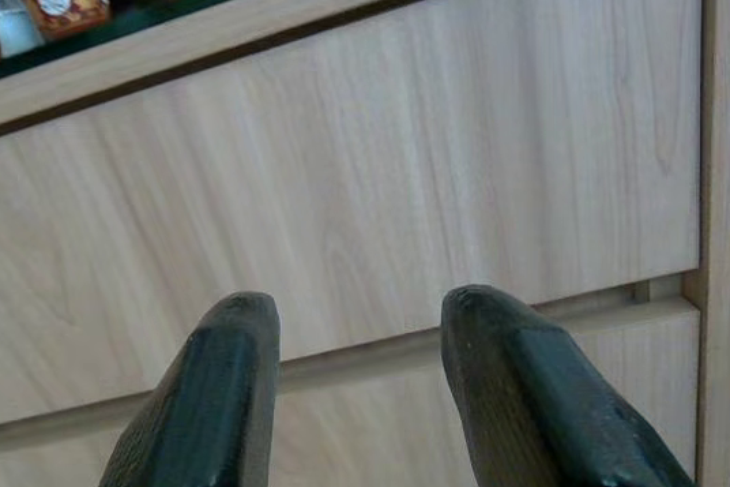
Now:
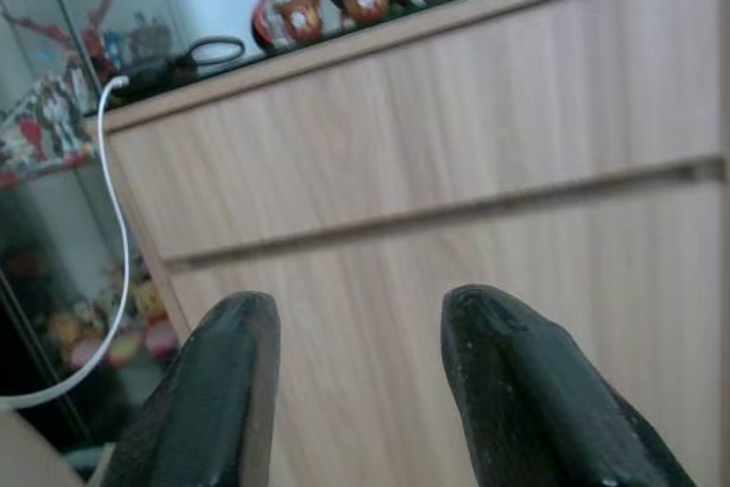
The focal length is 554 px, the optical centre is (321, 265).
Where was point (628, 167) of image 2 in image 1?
[548, 292]
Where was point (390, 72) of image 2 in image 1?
[110, 147]
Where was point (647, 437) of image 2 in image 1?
on the gripper
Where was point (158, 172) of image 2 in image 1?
out of view
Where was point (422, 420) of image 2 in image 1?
out of view
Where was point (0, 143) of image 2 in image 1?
out of view
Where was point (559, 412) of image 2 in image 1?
on the gripper
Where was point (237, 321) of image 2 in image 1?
on the gripper
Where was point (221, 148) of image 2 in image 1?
out of view
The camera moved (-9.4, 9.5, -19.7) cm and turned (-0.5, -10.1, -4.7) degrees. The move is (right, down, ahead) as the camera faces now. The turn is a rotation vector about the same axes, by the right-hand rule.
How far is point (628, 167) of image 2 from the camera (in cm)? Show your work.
Match in image 1: (548, 292)
Lens distortion: small
Corrected for the turn = (548, 292) rotated by (0.5, 10.1, 4.7) degrees = (669, 314)
Disparity in y = 314 - 167 = 147 px
Pixels from centre = 314 - 265 = 49 px
Depth = (focal length * move down - pixels from centre * move ahead) / disparity = (554 * 9.5 - 49 * (-19.7)) / 147 = (5263 - (-965.3)) / 147 = 6228.3 / 147 = 42.4 cm
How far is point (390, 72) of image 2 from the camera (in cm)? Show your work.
Match in image 1: (110, 147)
Lens distortion: small
Corrected for the turn = (110, 147) rotated by (0.5, 10.1, 4.7) degrees = (225, 135)
Disparity in x = 225 - 390 = -165 px
Pixels from centre = 225 - 321 = -96 px
Depth = (focal length * move right - pixels from centre * move ahead) / disparity = (554 * (-9.4) - (-96) * (-19.7)) / (-165) = (-5207.6 - 1891.2) / (-165) = -7098.8 / (-165) = 43.0 cm
